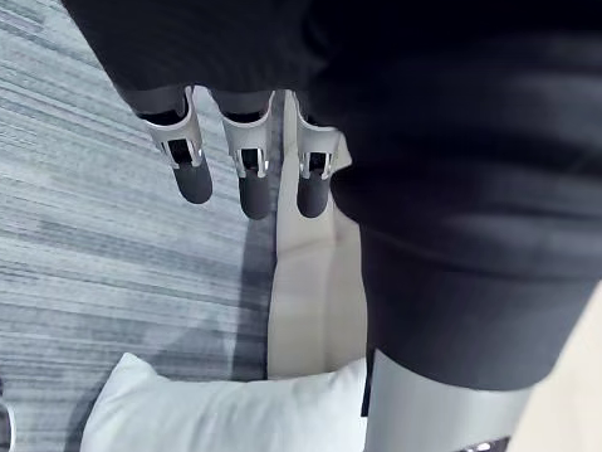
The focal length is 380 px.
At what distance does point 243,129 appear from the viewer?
147 mm

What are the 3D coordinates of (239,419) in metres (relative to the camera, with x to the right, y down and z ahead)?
(-0.065, 0.204, 0.389)

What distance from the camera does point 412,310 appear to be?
0.234ft

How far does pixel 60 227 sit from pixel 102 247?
0.054 metres

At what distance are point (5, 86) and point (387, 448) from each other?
0.670 metres

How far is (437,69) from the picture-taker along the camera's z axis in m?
0.055

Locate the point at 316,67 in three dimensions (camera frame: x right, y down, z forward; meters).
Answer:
(0.003, -0.028, 0.071)

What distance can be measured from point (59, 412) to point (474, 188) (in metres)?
0.573

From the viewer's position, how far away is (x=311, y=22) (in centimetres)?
6.4

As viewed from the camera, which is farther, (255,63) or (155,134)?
(155,134)

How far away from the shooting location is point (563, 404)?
1.257ft

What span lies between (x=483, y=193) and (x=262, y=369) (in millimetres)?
620

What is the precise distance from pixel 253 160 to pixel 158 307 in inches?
18.43

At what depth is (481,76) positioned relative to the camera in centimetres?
5.2

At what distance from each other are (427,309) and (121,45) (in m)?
0.079

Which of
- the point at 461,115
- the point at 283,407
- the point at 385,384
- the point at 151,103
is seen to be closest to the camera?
the point at 461,115

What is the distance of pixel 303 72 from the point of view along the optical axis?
0.244ft

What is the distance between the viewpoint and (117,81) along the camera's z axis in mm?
97

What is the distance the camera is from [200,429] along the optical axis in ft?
1.359

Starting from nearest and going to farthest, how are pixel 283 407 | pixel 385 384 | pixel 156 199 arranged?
pixel 385 384 → pixel 283 407 → pixel 156 199

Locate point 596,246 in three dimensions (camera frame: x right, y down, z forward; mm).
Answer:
(47, 3, 58)

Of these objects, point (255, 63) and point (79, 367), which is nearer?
point (255, 63)

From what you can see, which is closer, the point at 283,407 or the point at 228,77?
the point at 228,77
